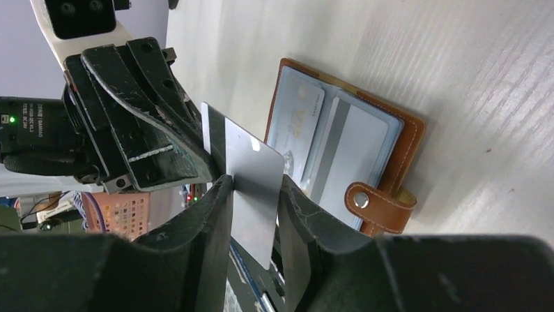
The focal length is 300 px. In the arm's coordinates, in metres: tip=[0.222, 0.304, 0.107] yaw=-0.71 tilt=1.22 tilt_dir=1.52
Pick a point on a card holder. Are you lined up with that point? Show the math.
Card holder: pixel (385, 211)
Going straight down, the gripper lands at: (367, 168)
Gap right in the picture: about 0.020 m
Gap up in the picture: about -0.022 m
Picture right, in the arm's axes = (cos(yaw), sin(yaw)) = (cos(-0.71), sin(-0.71)) = (0.758, -0.652)
Picture up, in the arm's axes = (-sin(yaw), cos(yaw)) = (0.652, 0.758)
Move = gap right * picture right + gap up * picture up = 0.020 * (0.758, -0.652) + (-0.022) * (0.652, 0.758) = (0.001, -0.030) m
Goal = tip + move = (0.222, 0.304) + (0.001, -0.030) = (0.223, 0.274) m
Distance to move = sqrt(0.001^2 + (-0.030)^2) = 0.030 m
Lined up (within 0.02 m)? 0.030 >= 0.02, so no
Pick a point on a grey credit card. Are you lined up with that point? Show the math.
Grey credit card: pixel (253, 162)
Going straight down, the gripper lands at: (367, 168)
Gap right in the picture: about 0.014 m (measured in the arm's xy plane; from this camera angle, the point appears left of the landing spot)
Gap up in the picture: about 0.010 m
Picture right, in the arm's axes = (cos(yaw), sin(yaw)) = (cos(-0.71), sin(-0.71)) = (0.758, -0.652)
Picture up, in the arm's axes = (-sin(yaw), cos(yaw)) = (0.652, 0.758)
Move = gap right * picture right + gap up * picture up = 0.014 * (0.758, -0.652) + 0.010 * (0.652, 0.758) = (0.017, -0.002) m
Goal = tip + move = (0.222, 0.304) + (0.017, -0.002) = (0.239, 0.302) m
Distance to move = sqrt(0.017^2 + (-0.002)^2) = 0.017 m
Lined up (within 0.02 m)? 0.017 < 0.02, so yes
